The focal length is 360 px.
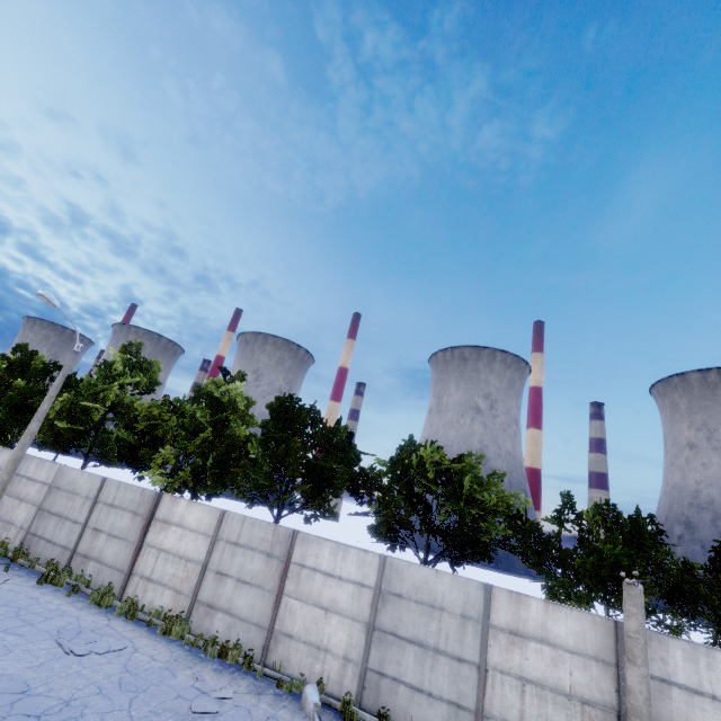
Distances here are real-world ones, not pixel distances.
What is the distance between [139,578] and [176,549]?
5.44ft

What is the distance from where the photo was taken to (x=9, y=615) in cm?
1016

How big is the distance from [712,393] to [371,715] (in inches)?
3551

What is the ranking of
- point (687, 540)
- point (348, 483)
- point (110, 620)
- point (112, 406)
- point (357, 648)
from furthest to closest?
point (687, 540), point (112, 406), point (348, 483), point (110, 620), point (357, 648)

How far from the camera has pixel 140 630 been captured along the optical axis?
11.1 meters

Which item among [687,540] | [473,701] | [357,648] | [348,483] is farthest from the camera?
[687,540]

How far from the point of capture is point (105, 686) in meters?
8.12

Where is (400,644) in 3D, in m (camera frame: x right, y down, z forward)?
(1.10, 7.83, 9.92)

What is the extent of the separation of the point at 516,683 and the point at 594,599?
4340 mm

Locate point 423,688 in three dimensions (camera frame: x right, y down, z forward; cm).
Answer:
(163, 855, 939)

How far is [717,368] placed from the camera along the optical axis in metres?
69.2

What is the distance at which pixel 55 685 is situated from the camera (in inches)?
306

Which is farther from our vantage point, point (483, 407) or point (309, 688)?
point (483, 407)

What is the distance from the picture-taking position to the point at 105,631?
1055 centimetres

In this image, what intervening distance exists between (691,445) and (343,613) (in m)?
87.5

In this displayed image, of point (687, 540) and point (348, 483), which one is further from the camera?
point (687, 540)

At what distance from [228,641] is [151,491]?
633cm

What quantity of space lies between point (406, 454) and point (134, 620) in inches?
467

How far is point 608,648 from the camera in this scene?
871 cm

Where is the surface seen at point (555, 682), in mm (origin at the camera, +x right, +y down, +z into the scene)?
(4731, 7786, 8727)

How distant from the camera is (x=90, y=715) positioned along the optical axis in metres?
7.15

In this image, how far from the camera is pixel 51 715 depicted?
22.7 feet

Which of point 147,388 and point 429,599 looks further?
point 147,388
